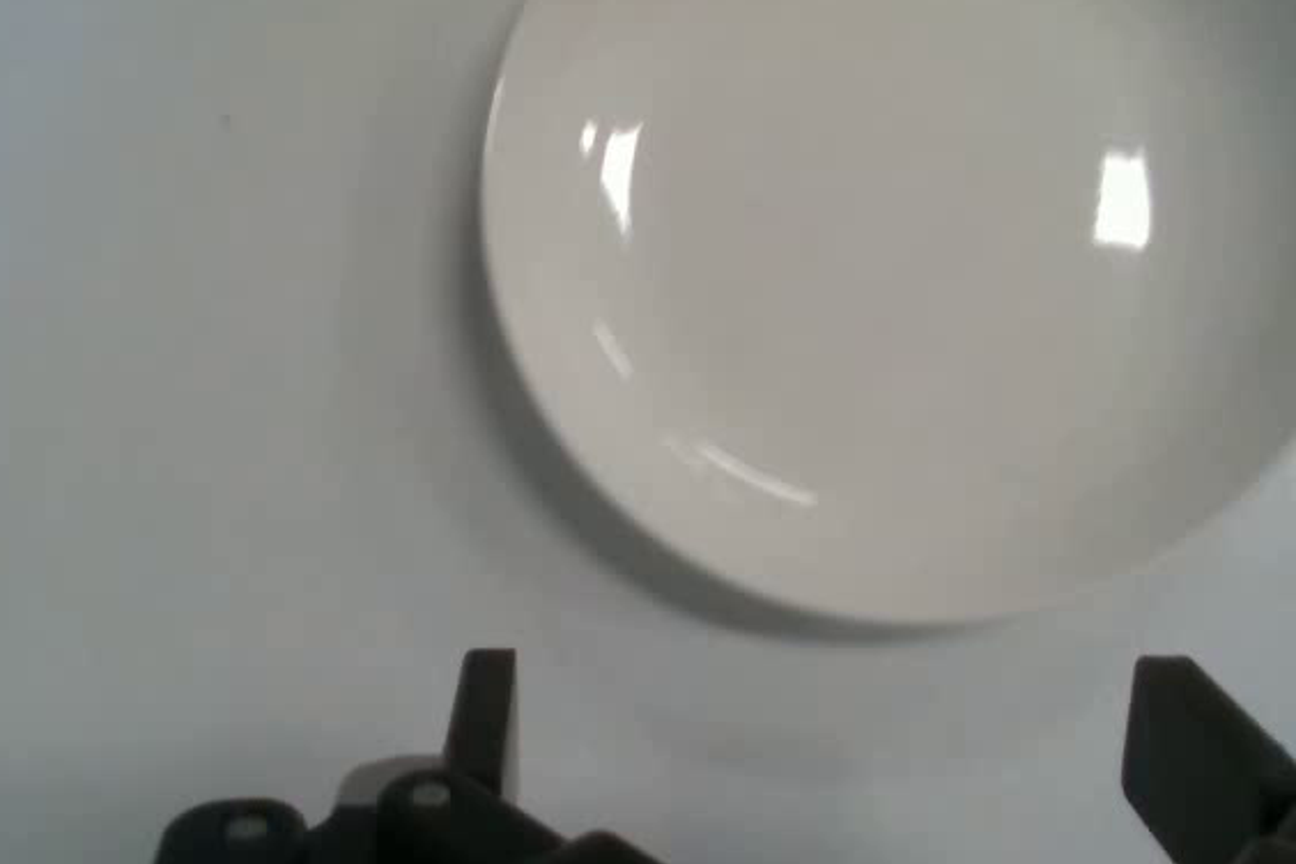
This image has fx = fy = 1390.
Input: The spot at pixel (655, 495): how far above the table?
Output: 17 millimeters
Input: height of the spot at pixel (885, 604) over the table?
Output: 18 millimeters
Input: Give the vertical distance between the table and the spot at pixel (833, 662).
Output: 0 millimeters
